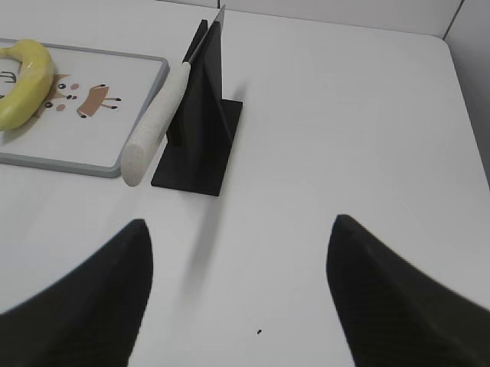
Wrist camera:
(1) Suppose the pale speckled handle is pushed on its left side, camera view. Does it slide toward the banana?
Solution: no
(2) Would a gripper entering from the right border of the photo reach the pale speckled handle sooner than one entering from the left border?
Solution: no
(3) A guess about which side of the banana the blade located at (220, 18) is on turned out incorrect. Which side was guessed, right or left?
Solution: left
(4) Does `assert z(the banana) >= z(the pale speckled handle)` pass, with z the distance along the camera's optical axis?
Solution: yes
